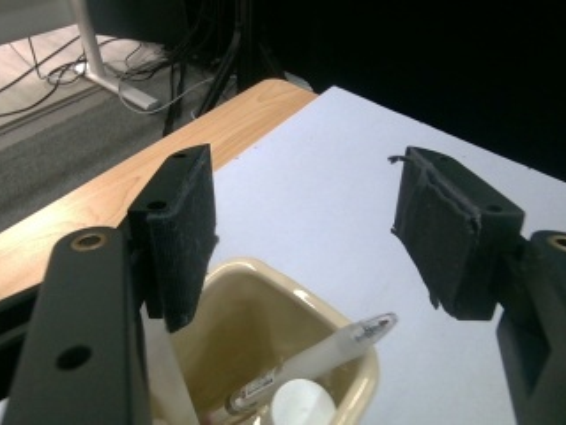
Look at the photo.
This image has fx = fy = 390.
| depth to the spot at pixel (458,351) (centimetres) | 26 |
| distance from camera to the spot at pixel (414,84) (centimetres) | 111 |
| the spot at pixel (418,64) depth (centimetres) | 107 |
